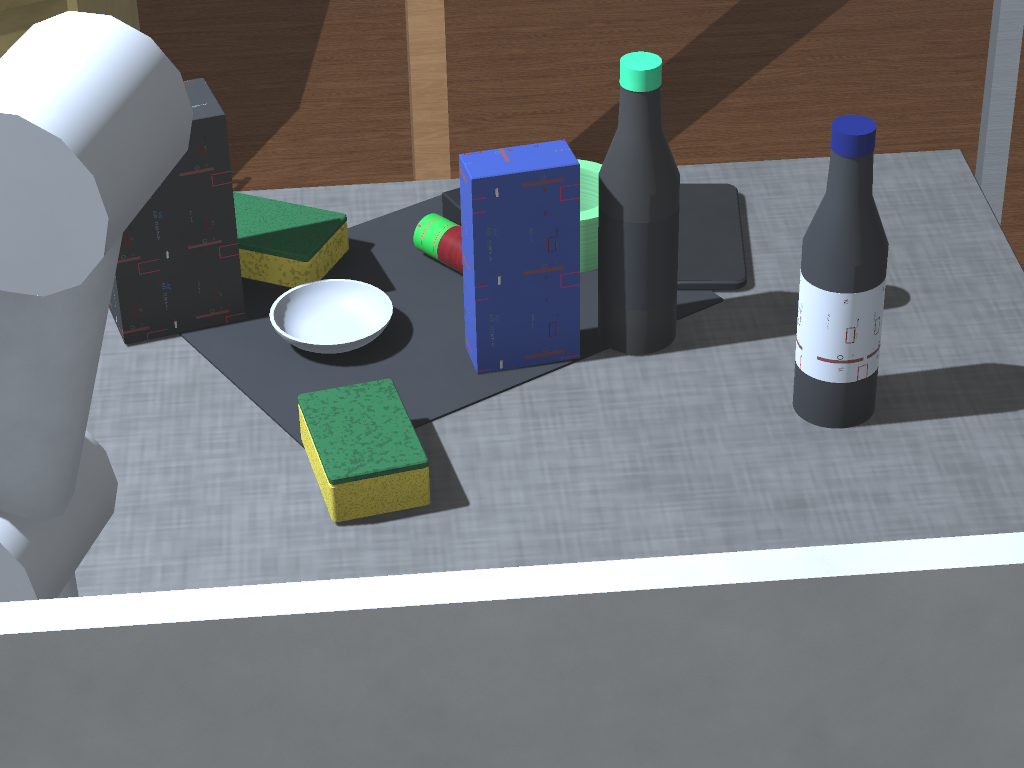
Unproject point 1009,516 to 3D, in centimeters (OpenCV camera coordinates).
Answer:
(34.1, 9.1, 158.0)

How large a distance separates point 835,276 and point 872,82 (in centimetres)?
245.5

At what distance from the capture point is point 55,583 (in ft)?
4.35

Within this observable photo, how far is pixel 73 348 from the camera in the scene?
1.24 metres

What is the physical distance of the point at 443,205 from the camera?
74.63 inches

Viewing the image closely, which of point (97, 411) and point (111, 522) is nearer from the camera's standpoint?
point (111, 522)

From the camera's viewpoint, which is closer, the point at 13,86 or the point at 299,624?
the point at 299,624

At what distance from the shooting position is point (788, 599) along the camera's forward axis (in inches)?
36.64

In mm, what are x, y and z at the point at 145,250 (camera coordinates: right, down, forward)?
(-276, -100, 1737)

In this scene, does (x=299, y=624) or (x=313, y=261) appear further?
(x=313, y=261)

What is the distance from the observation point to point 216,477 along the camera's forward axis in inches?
64.35

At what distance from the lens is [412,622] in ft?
3.02

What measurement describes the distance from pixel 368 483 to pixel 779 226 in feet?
1.66

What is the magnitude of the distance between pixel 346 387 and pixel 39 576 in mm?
393

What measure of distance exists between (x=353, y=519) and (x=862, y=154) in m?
0.43

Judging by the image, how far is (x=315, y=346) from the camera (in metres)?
1.73

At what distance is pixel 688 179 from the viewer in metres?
1.98

